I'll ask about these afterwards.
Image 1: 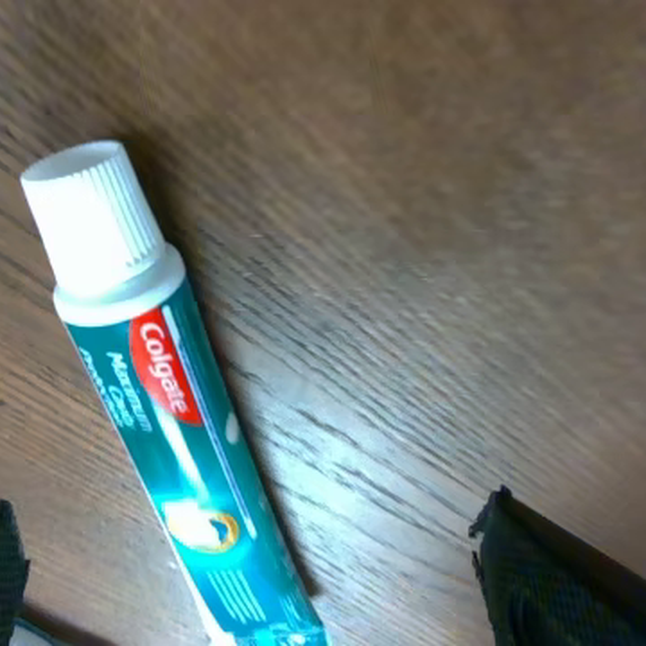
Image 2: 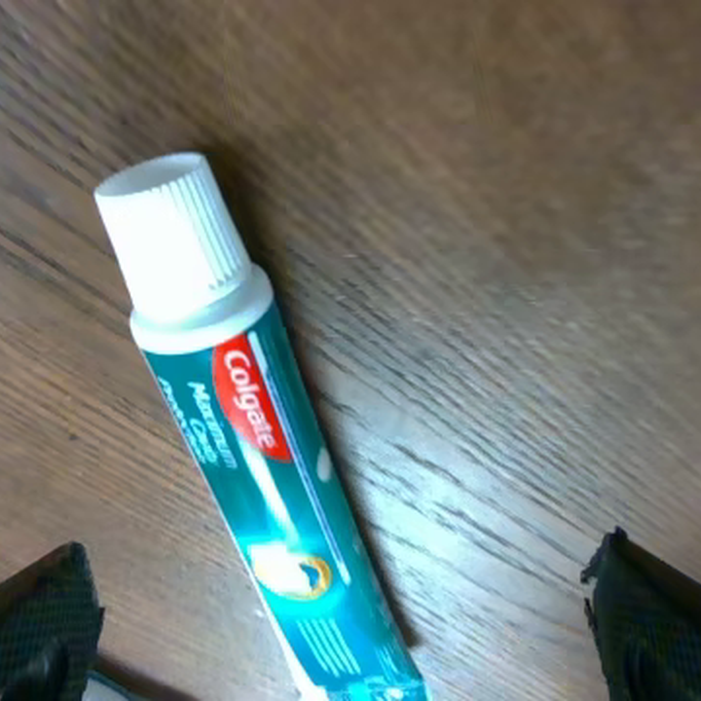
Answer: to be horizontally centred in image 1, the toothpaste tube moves right.
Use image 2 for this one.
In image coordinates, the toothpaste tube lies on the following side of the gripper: left.
